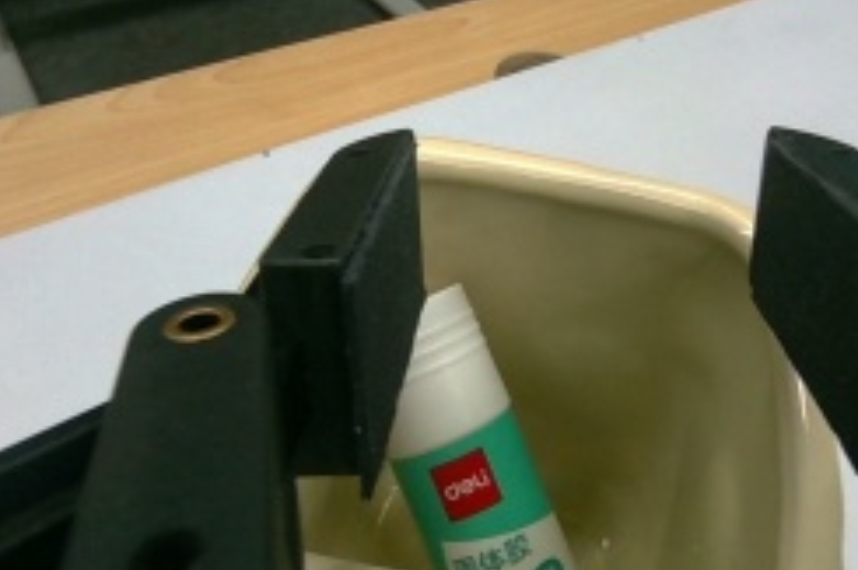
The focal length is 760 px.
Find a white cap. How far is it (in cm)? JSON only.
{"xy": [457, 396], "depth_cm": 13.5}
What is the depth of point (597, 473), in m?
0.18
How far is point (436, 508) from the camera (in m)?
0.13
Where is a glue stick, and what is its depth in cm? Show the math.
Location: (460, 456)
Edges: (402, 492), (523, 445)
Apparent span = sqrt((523 - 402)**2 + (492 - 445)**2) = 130 px
Physical span ~ 2.3 cm
Depth = focal length * physical span / apparent span = 760 * 2.3 / 130 = 13.4 cm
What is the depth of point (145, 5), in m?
1.62
